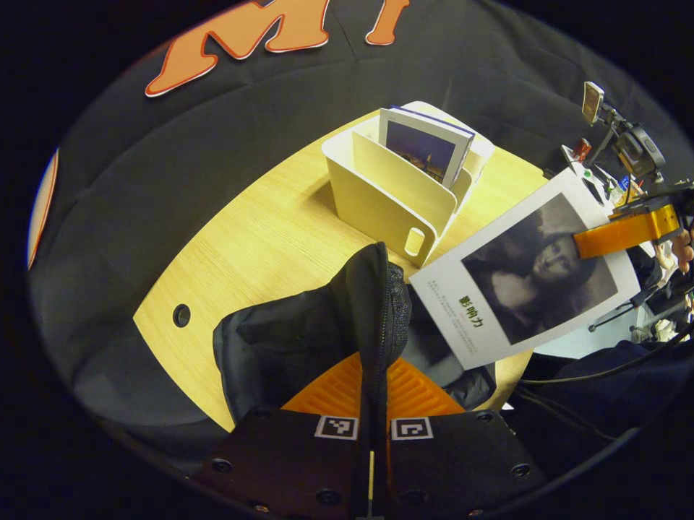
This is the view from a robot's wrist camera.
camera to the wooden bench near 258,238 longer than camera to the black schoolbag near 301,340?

Yes

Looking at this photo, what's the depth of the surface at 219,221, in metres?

0.504m

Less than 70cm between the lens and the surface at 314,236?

Yes

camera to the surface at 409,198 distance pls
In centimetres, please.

39.7cm

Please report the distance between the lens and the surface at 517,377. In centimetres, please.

28.1cm

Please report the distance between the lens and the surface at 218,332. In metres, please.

0.298m

